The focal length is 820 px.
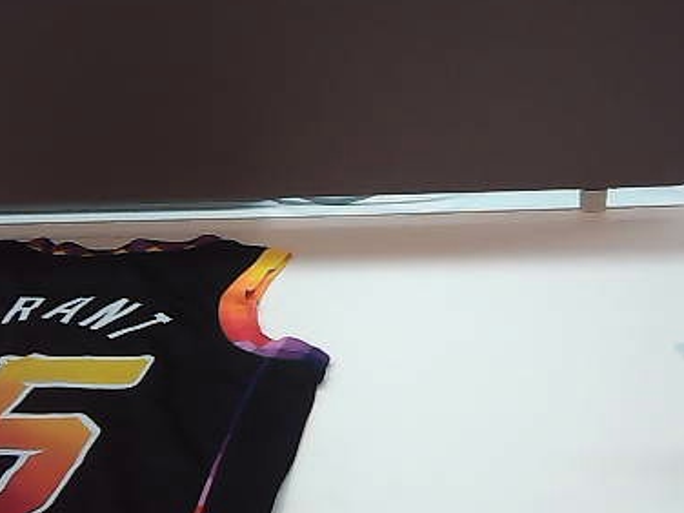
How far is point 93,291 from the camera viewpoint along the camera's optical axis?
25.29 inches

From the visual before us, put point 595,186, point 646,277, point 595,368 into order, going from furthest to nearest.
1. point 595,186
2. point 646,277
3. point 595,368

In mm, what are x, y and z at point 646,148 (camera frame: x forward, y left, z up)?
(693, -257, 91)

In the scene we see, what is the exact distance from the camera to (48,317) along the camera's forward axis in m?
0.60

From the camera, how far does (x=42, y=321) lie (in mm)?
602

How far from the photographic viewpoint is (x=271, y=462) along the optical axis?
41.1cm

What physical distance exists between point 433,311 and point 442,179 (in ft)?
0.65

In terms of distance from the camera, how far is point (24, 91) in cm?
75.0

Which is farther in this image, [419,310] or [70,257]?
[70,257]

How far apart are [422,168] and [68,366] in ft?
1.14

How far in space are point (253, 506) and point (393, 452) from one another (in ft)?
0.26

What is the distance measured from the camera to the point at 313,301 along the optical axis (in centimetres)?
59.9

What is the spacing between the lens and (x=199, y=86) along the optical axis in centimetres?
72.5

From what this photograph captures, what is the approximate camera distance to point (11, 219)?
0.83 metres

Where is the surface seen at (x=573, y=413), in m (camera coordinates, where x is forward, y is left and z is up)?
(0.437, -0.125, -0.085)

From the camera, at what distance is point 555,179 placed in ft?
2.35

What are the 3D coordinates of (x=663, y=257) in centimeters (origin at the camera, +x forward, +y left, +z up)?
(62.3, -24.6, -0.1)

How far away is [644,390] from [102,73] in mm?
521

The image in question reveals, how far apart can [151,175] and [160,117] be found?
0.187 feet

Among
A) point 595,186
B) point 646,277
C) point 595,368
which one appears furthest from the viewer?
point 595,186

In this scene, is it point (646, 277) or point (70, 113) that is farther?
point (70, 113)

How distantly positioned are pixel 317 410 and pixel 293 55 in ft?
1.15

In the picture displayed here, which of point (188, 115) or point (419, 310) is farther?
point (188, 115)
